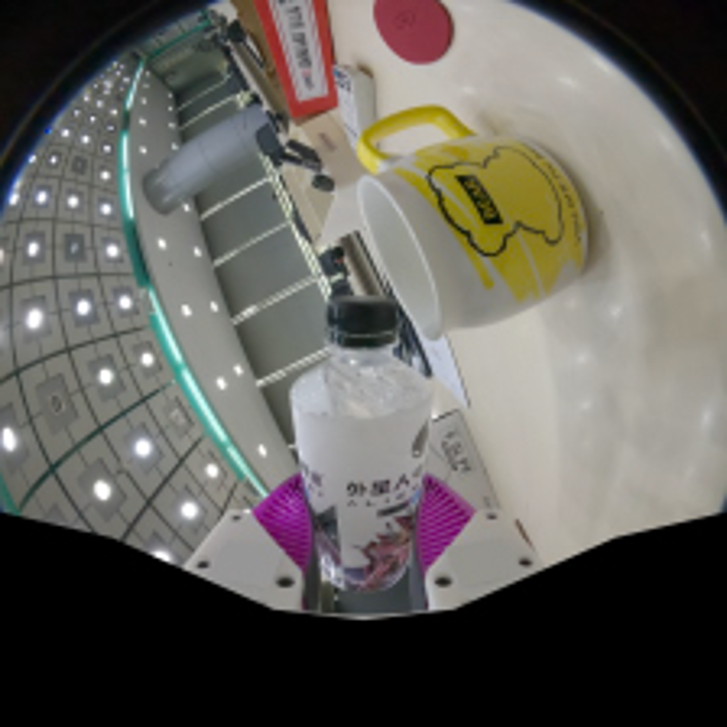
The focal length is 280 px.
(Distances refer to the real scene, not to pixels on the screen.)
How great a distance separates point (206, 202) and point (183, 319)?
11.498 ft

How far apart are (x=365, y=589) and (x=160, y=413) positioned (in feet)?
10.20

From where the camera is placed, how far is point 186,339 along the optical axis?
11.302ft

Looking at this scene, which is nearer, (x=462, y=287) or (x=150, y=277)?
(x=462, y=287)

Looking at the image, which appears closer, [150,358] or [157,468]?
[157,468]

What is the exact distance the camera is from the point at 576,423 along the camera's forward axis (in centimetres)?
15.8

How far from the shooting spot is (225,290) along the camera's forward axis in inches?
203.96

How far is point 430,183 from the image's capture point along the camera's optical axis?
0.08m

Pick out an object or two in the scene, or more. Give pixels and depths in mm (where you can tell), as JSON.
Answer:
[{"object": "white table", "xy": [618, 391]}, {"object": "clear water bottle", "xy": [361, 430]}, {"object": "white mug", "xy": [481, 222], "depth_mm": 78}]

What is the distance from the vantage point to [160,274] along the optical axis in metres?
3.17

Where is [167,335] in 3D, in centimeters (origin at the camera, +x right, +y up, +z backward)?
(-264.7, 34.9, -309.7)

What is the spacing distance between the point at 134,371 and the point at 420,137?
10.212ft

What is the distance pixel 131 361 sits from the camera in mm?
2135

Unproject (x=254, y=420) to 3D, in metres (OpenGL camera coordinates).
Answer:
(-1.881, -0.992, -4.508)

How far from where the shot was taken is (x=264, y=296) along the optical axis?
5199 millimetres

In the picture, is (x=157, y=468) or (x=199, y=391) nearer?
(x=157, y=468)

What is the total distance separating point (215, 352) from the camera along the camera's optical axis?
13.668 feet

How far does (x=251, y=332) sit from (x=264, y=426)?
6.087ft
